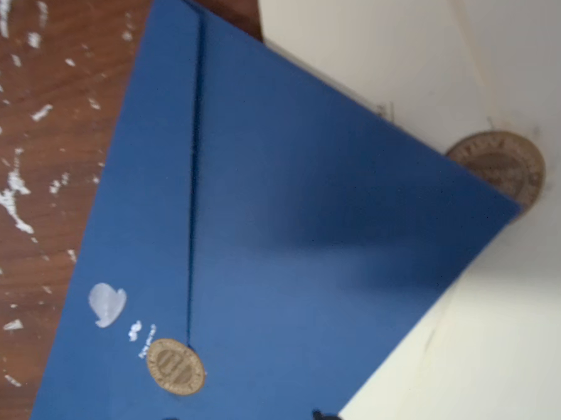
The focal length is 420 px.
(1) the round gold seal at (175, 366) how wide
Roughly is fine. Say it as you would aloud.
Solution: Twenty-five millimetres
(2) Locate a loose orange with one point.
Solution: Not in frame
